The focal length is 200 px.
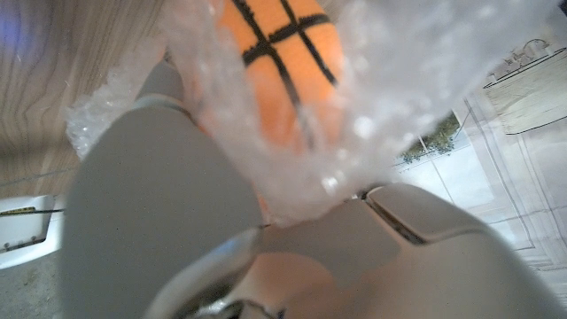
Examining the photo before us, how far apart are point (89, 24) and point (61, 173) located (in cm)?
49.2

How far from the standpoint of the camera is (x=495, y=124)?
0.400m

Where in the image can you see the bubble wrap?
(407,80)

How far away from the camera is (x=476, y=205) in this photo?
48.6cm

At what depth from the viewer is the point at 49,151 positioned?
0.397m

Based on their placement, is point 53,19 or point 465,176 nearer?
point 53,19

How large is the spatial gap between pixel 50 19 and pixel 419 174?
0.673 meters

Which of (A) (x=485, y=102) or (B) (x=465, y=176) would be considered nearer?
(A) (x=485, y=102)

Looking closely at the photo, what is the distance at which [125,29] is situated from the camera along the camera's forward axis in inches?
9.62

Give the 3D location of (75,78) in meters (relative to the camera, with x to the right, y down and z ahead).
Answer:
(-0.282, -0.110, 0.273)

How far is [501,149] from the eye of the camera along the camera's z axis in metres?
0.418

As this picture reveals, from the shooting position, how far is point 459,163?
0.457 metres

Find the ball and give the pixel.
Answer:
(283, 61)

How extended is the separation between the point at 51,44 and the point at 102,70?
0.063m

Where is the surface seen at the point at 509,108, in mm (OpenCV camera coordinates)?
(448, -100, 383)

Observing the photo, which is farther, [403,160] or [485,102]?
[403,160]

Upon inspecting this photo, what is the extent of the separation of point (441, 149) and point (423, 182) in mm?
88

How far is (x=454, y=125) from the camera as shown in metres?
0.431

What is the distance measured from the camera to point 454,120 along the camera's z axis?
0.430m
